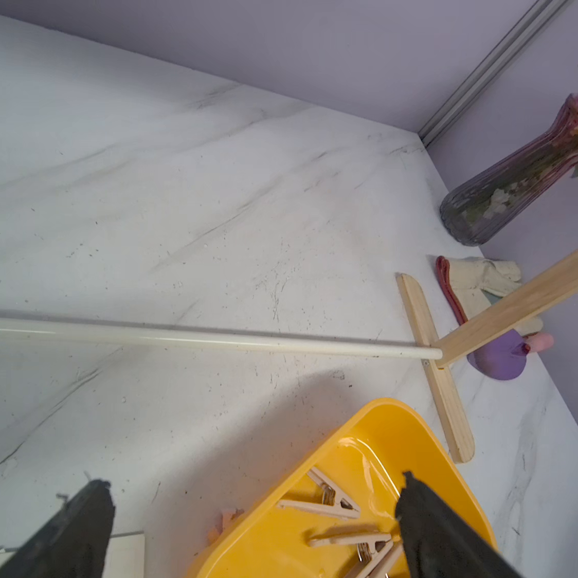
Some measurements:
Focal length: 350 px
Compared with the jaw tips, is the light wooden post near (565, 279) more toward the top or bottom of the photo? top
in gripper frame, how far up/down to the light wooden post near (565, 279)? down by 3.2 cm
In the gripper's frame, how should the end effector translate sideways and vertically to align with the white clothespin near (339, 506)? right by 6.4 cm; down by 18.1 cm
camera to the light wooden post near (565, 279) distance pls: 30.7 cm
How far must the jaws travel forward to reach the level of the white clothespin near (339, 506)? 12.2 cm
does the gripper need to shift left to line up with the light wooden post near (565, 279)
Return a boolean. false
